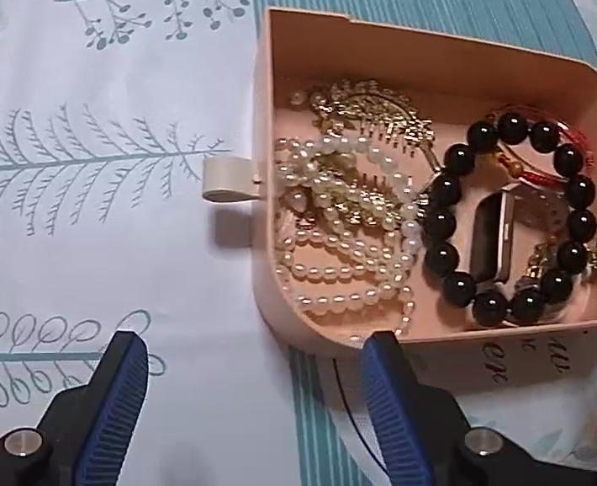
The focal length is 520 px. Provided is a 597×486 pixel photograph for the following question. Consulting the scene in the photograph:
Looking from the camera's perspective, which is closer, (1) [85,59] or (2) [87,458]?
(2) [87,458]

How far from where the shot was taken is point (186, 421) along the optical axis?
0.20m

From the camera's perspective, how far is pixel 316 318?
8.98 inches

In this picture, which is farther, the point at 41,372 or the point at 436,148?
the point at 436,148

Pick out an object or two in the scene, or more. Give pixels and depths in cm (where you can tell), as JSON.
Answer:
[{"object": "pink tray", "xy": [439, 43], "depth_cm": 23.1}, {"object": "tree-print tablecloth", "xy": [2, 144], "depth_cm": 22.3}, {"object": "pearl necklace", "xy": [338, 270]}, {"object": "black bead bracelet", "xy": [439, 224]}]

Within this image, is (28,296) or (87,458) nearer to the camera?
(87,458)

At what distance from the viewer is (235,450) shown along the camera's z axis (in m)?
0.20

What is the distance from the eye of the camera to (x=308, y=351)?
215 millimetres

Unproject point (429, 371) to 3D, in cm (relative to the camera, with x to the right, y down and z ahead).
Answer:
(6.1, 6.0, 23.0)

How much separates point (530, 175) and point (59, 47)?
25.4 cm

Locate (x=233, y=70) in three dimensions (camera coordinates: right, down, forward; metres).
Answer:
(-0.033, -0.089, 0.257)

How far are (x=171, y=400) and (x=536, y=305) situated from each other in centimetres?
16.7

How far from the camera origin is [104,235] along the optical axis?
0.22m

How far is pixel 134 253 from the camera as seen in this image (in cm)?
22.1

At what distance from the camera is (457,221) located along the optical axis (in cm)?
25.4

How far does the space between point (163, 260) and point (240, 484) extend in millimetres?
103

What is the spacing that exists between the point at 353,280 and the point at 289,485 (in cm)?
9.6

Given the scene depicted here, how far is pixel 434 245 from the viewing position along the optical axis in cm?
24.0
